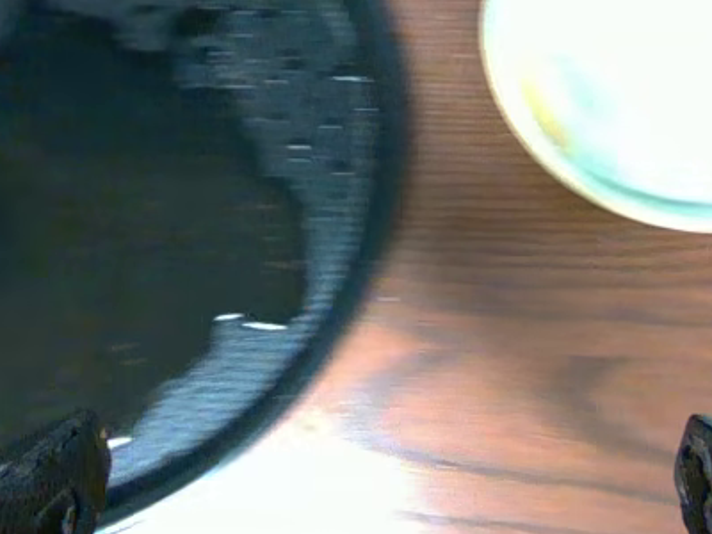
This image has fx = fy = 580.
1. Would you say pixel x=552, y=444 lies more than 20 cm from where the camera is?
yes
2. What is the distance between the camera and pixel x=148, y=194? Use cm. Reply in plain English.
Around 27.6 cm.
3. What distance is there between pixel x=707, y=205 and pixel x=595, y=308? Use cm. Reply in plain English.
They're about 6.8 cm apart.
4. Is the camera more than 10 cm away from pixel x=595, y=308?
yes
